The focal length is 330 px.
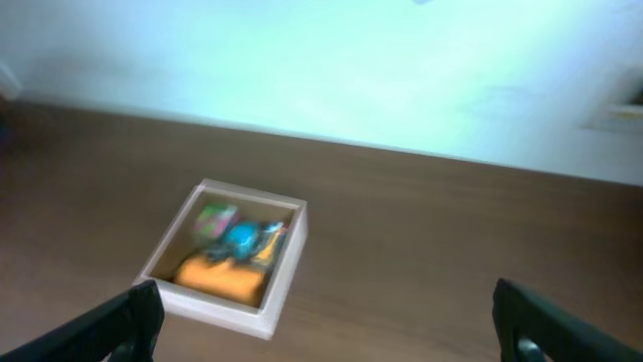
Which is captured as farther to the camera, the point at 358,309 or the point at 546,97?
the point at 546,97

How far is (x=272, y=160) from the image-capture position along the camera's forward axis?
0.736 meters

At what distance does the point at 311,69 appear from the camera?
67.1 centimetres

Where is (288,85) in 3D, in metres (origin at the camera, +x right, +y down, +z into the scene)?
(-0.065, -0.205, 0.713)

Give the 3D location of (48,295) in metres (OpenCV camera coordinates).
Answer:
(-0.447, 0.191, 0.534)

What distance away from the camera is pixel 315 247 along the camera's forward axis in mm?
593

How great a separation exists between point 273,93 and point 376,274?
17.55 inches

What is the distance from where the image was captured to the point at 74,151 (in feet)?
2.468

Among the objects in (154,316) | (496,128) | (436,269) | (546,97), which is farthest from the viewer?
(496,128)

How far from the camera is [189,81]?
2.515 feet

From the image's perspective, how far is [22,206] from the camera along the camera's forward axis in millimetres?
649

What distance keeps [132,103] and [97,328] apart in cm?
94.0

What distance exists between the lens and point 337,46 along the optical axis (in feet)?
2.045

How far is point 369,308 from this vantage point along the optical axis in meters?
0.523

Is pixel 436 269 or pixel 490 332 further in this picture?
pixel 436 269

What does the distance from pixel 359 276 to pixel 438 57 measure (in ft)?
1.373

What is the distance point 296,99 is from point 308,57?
10.6cm

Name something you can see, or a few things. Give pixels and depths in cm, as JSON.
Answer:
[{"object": "pale wall", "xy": [332, 70], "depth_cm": 66.3}]
